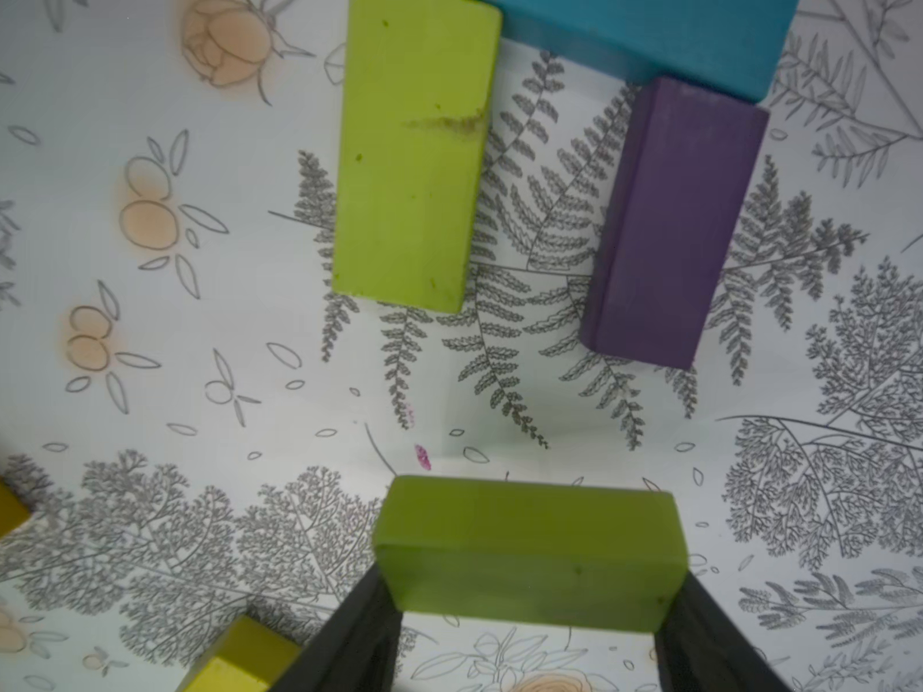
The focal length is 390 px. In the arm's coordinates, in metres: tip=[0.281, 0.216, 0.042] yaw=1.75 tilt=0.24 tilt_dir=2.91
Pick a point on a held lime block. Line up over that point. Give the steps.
Held lime block: at (531, 539)
Spot straight below the gripper: (522, 569)
Error right in the picture ≈ 0.000 m
Error up in the picture ≈ 0.021 m
Picture right, in the arm's axes = (cos(yaw), sin(yaw)) = (cos(1.75), sin(1.75)) = (-0.178, 0.984)
Picture up, in the arm's axes = (-sin(yaw), cos(yaw)) = (-0.984, -0.178)
Move = error right · picture right + error up · picture up = 0.000 · (-0.178, 0.984) + 0.021 · (-0.984, -0.178) = (-0.021, -0.004) m
New position = tip + move = (0.281, 0.216) + (-0.021, -0.004) = (0.260, 0.212) m
Length of the move = √((-0.021)² + (-0.004)²) = 0.021 m
Lined up before moving (within 0.02 m)? 0.021 ≥ 0.02, so no
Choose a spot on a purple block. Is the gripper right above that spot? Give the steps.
Purple block: at (669, 222)
Spot straight below the gripper: (522, 569)
Error right in the picture ≈ 0.036 m
Error up in the picture ≈ 0.077 m
Picture right, in the arm's axes = (cos(yaw), sin(yaw)) = (cos(1.75), sin(1.75)) = (-0.178, 0.984)
Picture up, in the arm's axes = (-sin(yaw), cos(yaw)) = (-0.984, -0.178)
Move = error right · picture right + error up · picture up = 0.036 · (-0.178, 0.984) + 0.077 · (-0.984, -0.178) = (-0.082, 0.022) m
New position = tip + move = (0.281, 0.216) + (-0.082, 0.022) = (0.199, 0.238) m
Length of the move = √((-0.082)² + 0.022²) = 0.085 m
Lined up (within 0.02 m)? 0.085 ≥ 0.02, so no
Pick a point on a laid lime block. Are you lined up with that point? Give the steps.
Laid lime block: at (415, 156)
Spot straight below the gripper: (522, 569)
Error right in the picture ≈ -0.022 m
Error up in the picture ≈ 0.089 m
Picture right, in the arm's axes = (cos(yaw), sin(yaw)) = (cos(1.75), sin(1.75)) = (-0.178, 0.984)
Picture up, in the arm's axes = (-sin(yaw), cos(yaw)) = (-0.984, -0.178)
Move = error right · picture right + error up · picture up = -0.022 · (-0.178, 0.984) + 0.089 · (-0.984, -0.178) = (-0.084, -0.037) m
New position = tip + move = (0.281, 0.216) + (-0.084, -0.037) = (0.197, 0.179) m
Length of the move = √((-0.084)² + (-0.037)²) = 0.092 m
Lined up (within 0.02 m)? 0.092 ≥ 0.02, so no
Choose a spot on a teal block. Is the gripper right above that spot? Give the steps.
Teal block: at (650, 36)
Spot straight below the gripper: (522, 569)
Error right in the picture ≈ 0.028 m
Error up in the picture ≈ 0.113 m
Picture right, in the arm's axes = (cos(yaw), sin(yaw)) = (cos(1.75), sin(1.75)) = (-0.178, 0.984)
Picture up, in the arm's axes = (-sin(yaw), cos(yaw)) = (-0.984, -0.178)
Move = error right · picture right + error up · picture up = 0.028 · (-0.178, 0.984) + 0.113 · (-0.984, -0.178) = (-0.116, 0.007) m
New position = tip + move = (0.281, 0.216) + (-0.116, 0.007) = (0.165, 0.223) m
Length of the move = √((-0.116)² + 0.007²) = 0.116 m
Lined up (within 0.02 m)? 0.116 ≥ 0.02, so no
